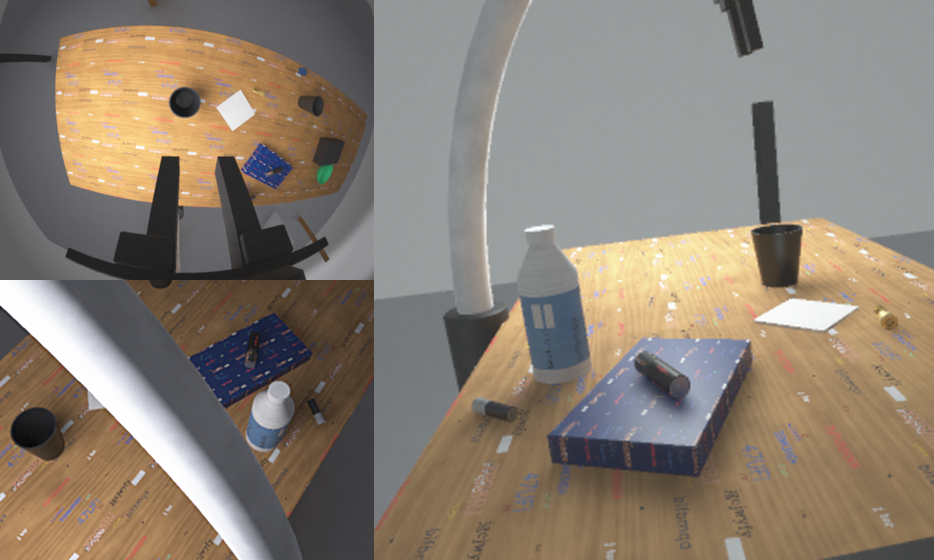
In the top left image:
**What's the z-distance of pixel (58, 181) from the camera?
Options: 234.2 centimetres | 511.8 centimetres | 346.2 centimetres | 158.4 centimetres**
158.4 centimetres

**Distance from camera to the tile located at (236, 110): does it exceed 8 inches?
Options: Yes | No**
Yes

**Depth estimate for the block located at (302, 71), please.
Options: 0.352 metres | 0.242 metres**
0.352 metres

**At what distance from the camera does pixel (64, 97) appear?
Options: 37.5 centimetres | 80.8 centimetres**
37.5 centimetres

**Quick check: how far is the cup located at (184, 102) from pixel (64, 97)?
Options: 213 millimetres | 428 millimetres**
428 millimetres

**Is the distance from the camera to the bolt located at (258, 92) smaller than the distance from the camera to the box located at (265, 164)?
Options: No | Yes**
Yes

